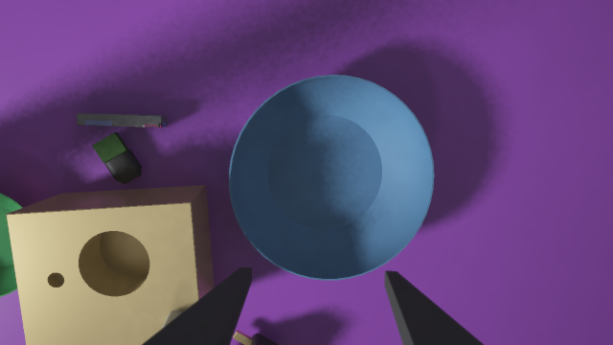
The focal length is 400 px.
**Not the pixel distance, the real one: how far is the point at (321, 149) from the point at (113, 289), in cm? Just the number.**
18

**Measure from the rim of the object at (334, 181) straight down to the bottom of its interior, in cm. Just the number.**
4

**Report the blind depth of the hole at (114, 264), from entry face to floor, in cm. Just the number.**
3

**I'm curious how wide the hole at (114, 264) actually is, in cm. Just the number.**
4

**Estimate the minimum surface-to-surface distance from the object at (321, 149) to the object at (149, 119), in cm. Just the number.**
6

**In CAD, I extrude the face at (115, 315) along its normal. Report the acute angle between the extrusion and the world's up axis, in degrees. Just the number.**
0

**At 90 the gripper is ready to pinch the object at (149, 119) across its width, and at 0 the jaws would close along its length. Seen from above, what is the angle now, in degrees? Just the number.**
1

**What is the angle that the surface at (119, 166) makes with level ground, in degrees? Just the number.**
0

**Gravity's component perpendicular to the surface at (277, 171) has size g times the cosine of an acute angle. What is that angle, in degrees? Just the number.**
0

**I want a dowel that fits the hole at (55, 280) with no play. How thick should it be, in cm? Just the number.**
1

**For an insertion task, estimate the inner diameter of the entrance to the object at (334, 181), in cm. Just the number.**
15

